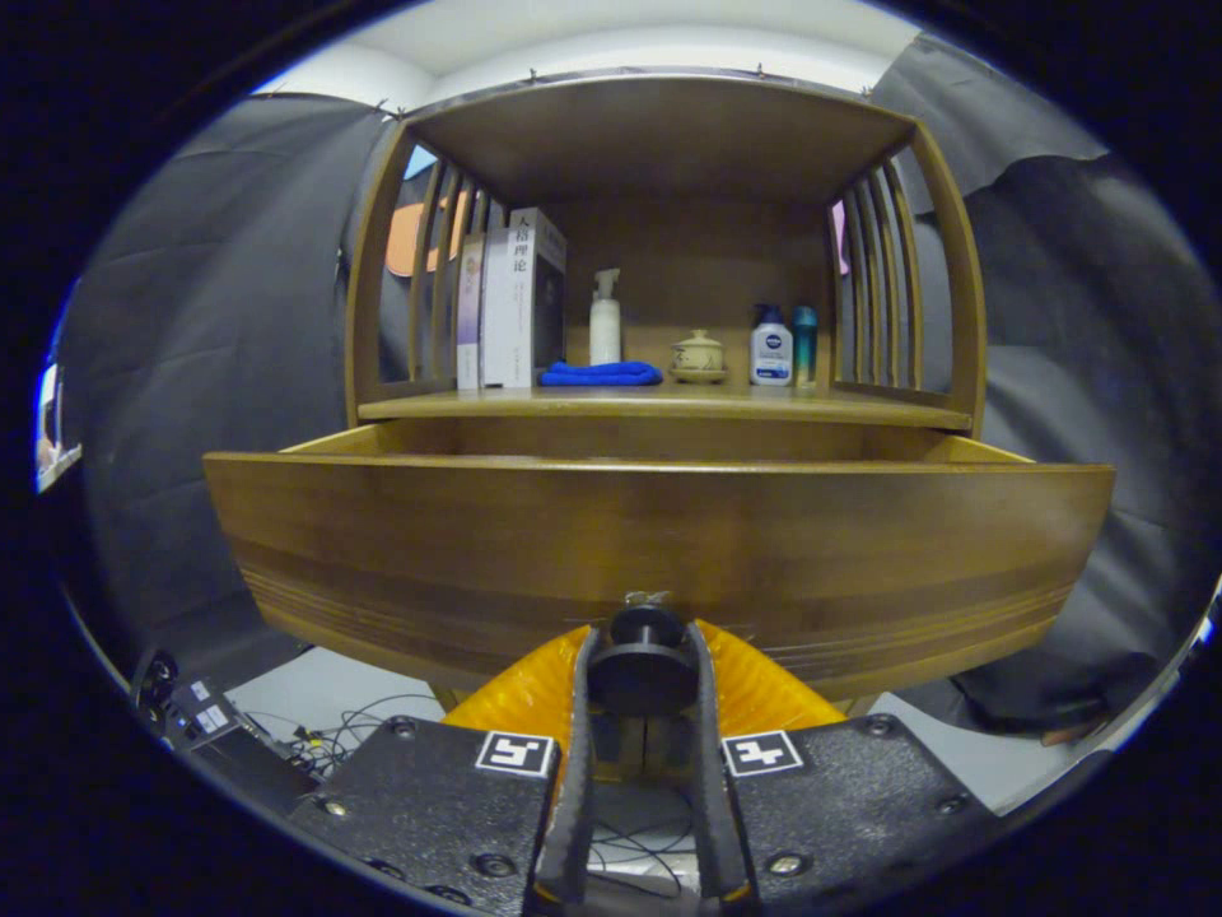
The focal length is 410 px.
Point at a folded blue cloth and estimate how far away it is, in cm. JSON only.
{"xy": [601, 373], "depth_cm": 47.3}
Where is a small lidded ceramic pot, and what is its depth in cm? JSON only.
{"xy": [698, 358], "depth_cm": 52.7}
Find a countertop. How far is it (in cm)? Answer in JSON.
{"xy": [906, 410], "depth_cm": 27.1}
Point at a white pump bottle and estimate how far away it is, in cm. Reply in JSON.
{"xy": [605, 321], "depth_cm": 54.9}
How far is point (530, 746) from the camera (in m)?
0.06
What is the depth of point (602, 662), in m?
0.10
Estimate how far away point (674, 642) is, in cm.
12.2
